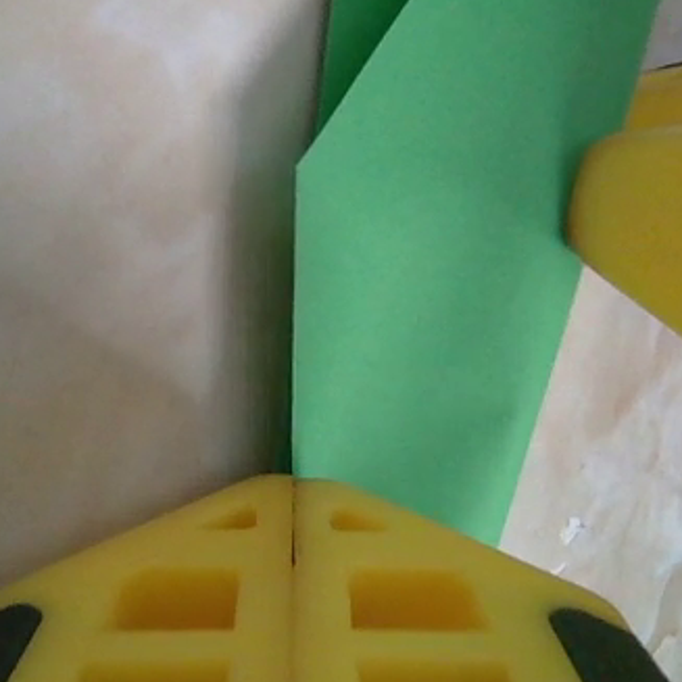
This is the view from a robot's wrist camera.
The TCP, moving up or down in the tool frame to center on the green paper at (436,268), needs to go 0.023 m up.
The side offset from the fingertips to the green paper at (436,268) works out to 0.017 m to the right.
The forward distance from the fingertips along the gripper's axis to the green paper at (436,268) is 0.019 m.
